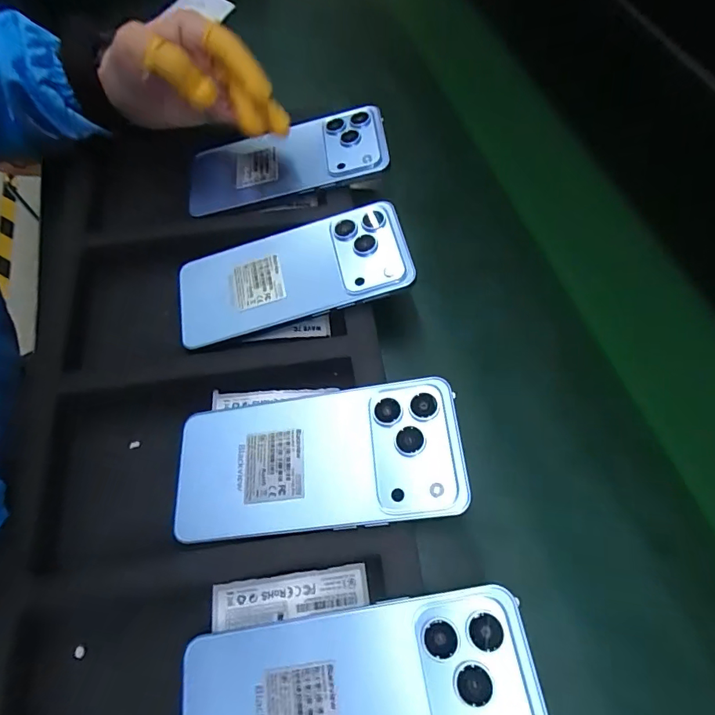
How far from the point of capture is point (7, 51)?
12.09 inches

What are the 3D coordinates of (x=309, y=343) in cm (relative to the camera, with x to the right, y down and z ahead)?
(-3.2, -0.9, 29.7)

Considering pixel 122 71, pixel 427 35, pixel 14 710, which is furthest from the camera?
pixel 427 35

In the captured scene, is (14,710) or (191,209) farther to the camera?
(191,209)

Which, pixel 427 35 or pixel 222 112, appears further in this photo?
pixel 427 35

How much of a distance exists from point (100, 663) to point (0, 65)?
1.248 feet

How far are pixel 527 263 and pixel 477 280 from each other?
0.044 meters

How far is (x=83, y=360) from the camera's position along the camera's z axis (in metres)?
0.290

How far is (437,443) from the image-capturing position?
9.53 inches

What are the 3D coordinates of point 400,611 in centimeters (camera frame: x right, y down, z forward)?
(2.0, 12.0, 21.1)

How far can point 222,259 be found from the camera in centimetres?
32.6

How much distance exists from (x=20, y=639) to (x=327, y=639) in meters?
0.157

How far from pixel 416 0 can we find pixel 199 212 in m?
0.538

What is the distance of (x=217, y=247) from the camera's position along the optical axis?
1.089 ft

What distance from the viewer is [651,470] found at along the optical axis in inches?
11.41

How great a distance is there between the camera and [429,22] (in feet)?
2.220

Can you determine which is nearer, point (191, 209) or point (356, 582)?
point (356, 582)

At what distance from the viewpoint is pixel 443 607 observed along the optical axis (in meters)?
0.208

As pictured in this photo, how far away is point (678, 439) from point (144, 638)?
15.17 inches

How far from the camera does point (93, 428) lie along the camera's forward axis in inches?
10.89

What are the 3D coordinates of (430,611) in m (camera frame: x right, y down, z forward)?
(0.034, 0.118, 0.208)

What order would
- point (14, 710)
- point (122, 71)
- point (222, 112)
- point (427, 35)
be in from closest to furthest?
point (14, 710) → point (122, 71) → point (222, 112) → point (427, 35)

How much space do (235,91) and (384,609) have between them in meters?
0.329
